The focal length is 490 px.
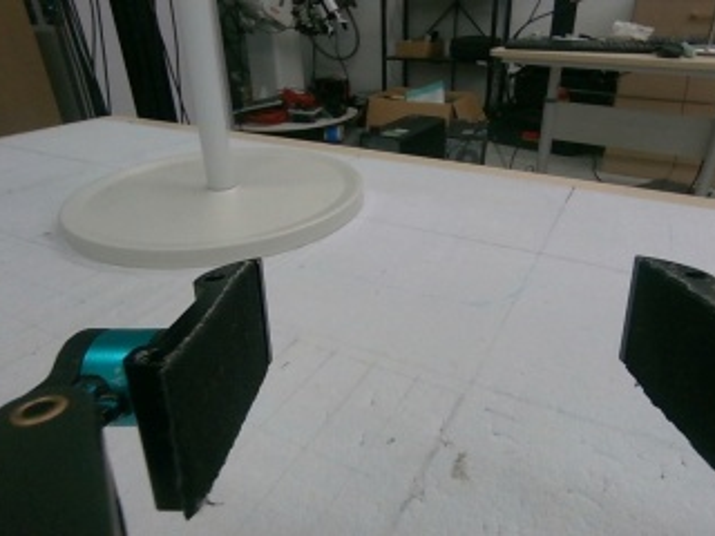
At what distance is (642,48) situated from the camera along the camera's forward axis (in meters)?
1.35

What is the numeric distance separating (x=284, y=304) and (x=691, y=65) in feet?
4.43

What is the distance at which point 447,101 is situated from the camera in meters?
2.67

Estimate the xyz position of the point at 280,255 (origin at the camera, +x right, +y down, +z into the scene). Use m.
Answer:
(-0.045, -0.007, 0.291)

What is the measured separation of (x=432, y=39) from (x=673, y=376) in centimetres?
332.7

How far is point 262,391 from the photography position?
192 mm

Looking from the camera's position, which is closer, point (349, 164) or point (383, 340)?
point (383, 340)

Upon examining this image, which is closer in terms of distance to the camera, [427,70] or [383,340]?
[383,340]

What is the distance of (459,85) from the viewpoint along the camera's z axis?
309.7 centimetres

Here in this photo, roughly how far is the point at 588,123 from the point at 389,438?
1.90m

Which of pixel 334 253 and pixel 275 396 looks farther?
pixel 334 253

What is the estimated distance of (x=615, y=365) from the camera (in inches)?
7.62

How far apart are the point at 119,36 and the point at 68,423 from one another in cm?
146.7

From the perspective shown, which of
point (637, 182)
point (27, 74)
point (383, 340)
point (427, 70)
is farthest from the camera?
point (427, 70)

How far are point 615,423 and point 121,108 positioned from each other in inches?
56.98

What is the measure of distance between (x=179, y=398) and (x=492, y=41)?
310.3cm

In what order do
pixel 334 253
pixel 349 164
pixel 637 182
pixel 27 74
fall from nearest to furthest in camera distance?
1. pixel 334 253
2. pixel 349 164
3. pixel 27 74
4. pixel 637 182

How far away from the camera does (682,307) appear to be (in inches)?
3.29

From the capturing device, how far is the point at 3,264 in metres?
0.30

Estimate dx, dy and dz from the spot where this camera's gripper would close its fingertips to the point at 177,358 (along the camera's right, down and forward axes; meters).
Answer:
(-0.042, 0.006, -0.045)

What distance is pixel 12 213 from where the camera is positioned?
369 millimetres

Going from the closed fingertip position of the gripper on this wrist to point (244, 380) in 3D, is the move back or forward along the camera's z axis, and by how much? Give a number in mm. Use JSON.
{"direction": "back", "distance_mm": 22}

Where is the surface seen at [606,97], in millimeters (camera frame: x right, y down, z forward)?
(1238, -851, 2311)

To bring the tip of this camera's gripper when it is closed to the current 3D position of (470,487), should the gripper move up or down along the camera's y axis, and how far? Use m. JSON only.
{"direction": "down", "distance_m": 0.062}

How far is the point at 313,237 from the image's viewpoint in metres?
0.30

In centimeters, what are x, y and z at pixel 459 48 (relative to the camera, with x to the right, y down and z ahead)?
(60.8, -131.4, 284.6)

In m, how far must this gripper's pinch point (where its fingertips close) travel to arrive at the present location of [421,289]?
0.14
